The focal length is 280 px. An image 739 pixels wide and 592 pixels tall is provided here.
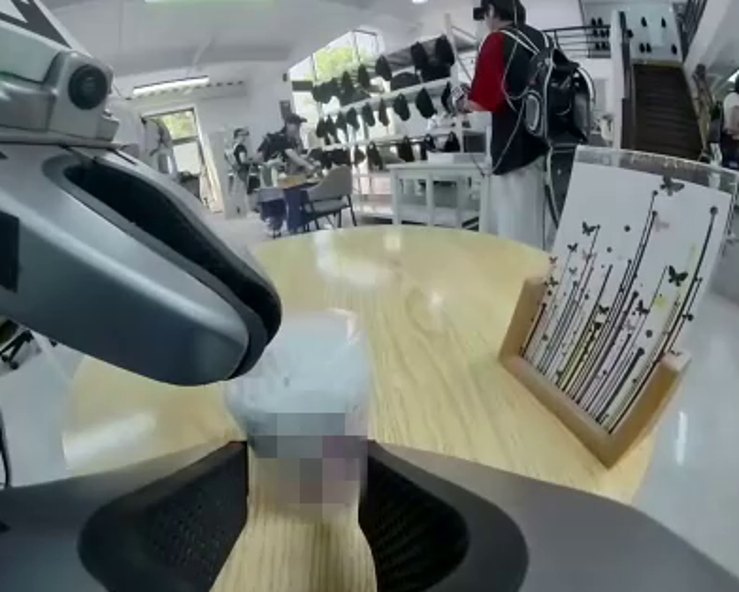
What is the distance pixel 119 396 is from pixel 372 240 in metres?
0.436

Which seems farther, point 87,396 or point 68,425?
point 87,396

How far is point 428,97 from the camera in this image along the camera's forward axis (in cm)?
227.2

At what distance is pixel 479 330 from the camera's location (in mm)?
238

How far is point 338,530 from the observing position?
106 mm

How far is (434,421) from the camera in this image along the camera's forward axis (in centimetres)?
16.0

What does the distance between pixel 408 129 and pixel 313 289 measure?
2816mm

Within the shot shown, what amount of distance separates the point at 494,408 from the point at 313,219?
2791 millimetres

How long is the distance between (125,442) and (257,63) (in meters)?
5.254

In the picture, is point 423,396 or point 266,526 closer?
point 266,526

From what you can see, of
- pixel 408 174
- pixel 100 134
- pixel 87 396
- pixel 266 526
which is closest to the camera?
pixel 100 134

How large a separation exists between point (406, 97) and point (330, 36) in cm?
201.8

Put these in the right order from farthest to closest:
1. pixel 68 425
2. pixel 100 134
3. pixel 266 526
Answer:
pixel 68 425, pixel 266 526, pixel 100 134

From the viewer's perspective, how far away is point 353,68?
2612 mm

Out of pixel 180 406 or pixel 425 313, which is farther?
pixel 425 313

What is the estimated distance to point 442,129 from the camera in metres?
2.363

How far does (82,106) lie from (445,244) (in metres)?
0.450

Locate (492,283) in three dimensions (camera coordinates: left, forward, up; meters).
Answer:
(-0.138, 0.316, 0.014)

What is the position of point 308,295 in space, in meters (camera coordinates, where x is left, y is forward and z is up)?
(0.071, 0.326, 0.001)

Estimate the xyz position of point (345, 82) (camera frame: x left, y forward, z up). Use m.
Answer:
(0.169, 2.751, 2.370)

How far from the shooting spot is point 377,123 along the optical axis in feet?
9.111

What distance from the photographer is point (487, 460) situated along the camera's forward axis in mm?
133

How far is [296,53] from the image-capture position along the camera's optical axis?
356.8cm
